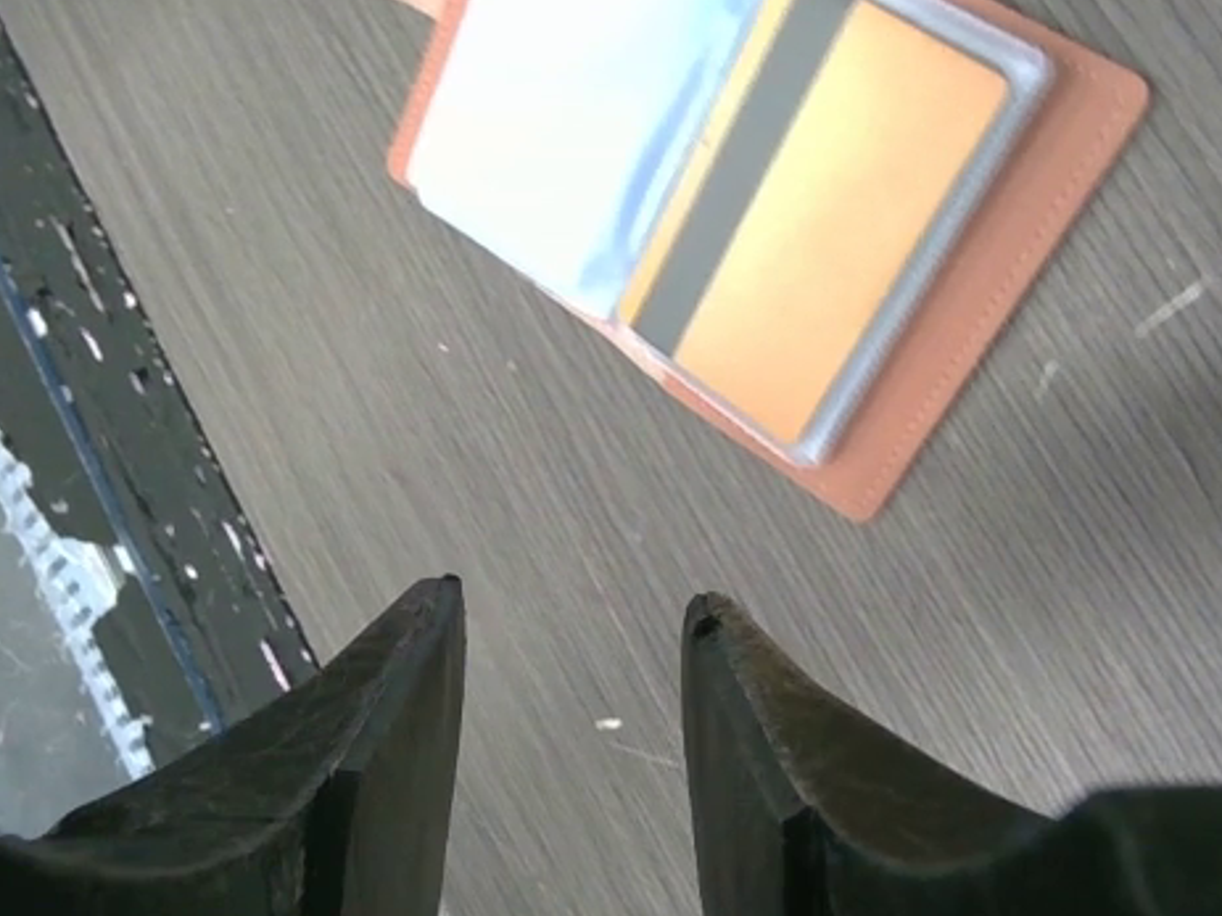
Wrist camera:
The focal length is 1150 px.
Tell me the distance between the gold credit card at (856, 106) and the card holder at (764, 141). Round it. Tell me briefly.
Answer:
Roughly 2 cm in a straight line.
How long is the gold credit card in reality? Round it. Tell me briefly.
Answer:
Best guess, 8 cm.
